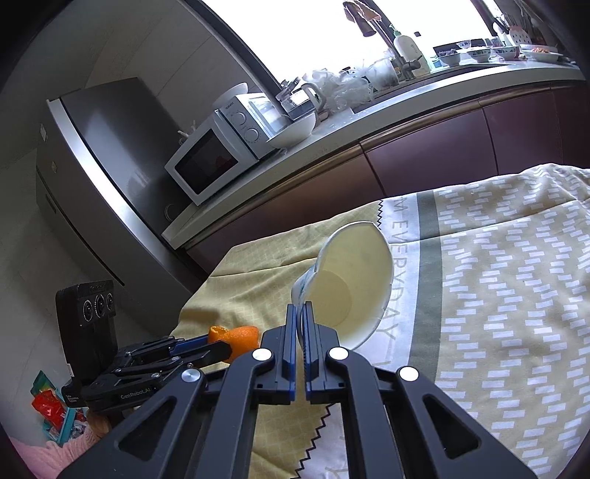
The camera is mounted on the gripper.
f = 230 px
Operator: what depth is the crushed white paper cup at (350, 279) at
I need it in centimeters.
Robot: 14.2 cm.
Operator: Give me the difference in range between point (164, 245) and point (305, 315), the first being farther. I need it in centimeters.
Robot: 67.4 cm.
Operator: In this picture, how far from the camera is point (293, 152)? I need it in centimeters.
Robot: 52.6 cm.
Operator: Depth check: is point (424, 101) in front of point (392, 307) from the camera's point of view?
Robot: No.
Operator: Along the optical axis, what's the offset from point (397, 298) to point (247, 325)? I need it in centimeters.
Robot: 8.7 cm.
Operator: Any idea how far point (305, 315) is from the crushed white paper cup at (350, 279)? I need it in centimeters.
Robot: 4.8 cm.
Operator: Q: distance between point (247, 325) and point (293, 152)? I need it in centimeters.
Robot: 43.4 cm.
